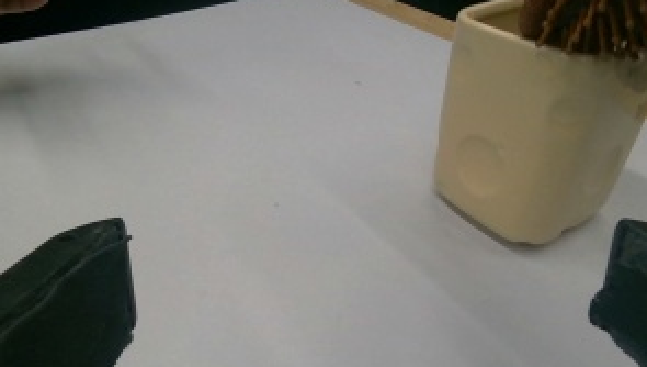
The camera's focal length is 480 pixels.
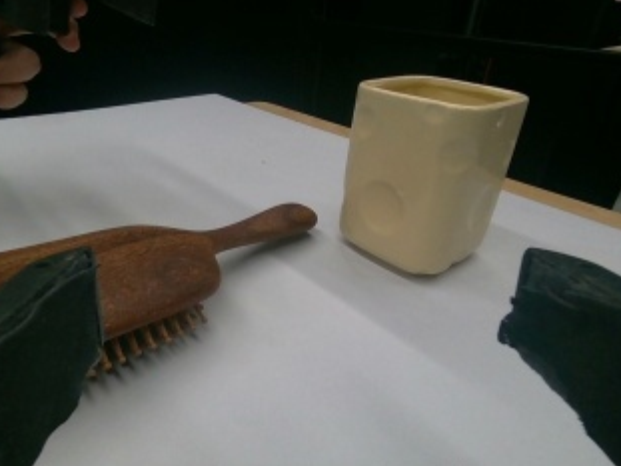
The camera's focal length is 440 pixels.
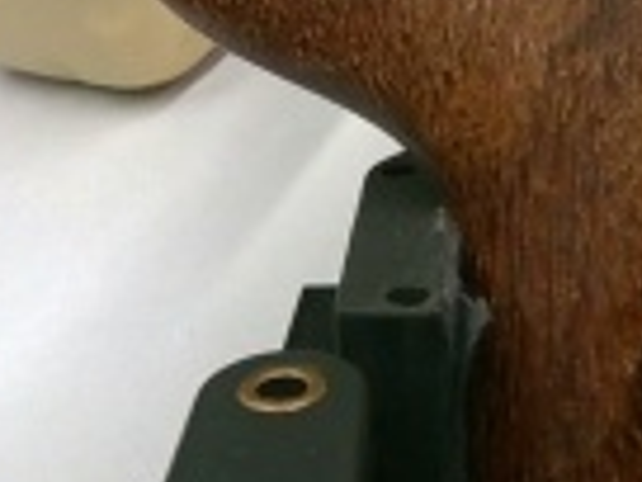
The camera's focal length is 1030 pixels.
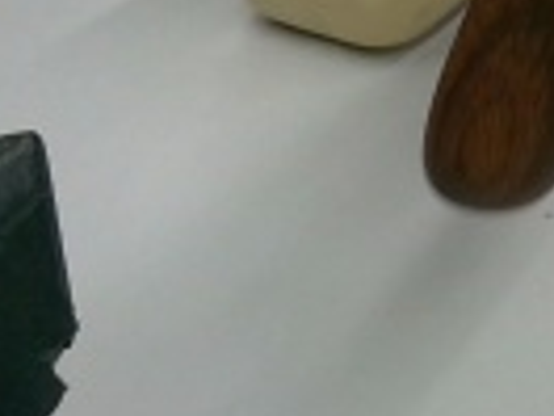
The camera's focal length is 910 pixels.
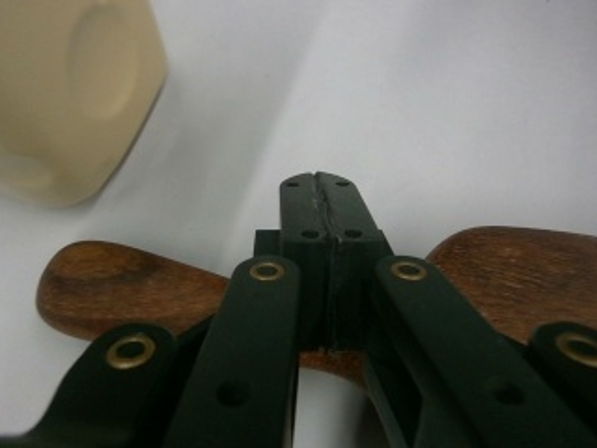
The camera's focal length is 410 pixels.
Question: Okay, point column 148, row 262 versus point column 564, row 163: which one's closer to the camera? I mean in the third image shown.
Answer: point column 564, row 163

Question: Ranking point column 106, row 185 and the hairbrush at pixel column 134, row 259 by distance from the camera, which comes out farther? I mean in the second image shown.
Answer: point column 106, row 185

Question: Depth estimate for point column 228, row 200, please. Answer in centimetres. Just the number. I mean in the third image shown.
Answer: 26.5

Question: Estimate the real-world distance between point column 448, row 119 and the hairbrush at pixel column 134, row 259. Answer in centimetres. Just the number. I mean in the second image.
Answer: 17.3

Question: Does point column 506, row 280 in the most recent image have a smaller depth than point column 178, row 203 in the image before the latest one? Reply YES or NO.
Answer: YES

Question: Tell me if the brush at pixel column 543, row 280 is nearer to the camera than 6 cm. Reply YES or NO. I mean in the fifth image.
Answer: NO

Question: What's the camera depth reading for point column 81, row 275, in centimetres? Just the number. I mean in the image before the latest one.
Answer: 27.7

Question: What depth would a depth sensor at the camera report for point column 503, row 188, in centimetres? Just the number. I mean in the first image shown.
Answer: 24.2

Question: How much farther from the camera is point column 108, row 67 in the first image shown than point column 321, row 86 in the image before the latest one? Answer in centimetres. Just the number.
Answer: 14.0

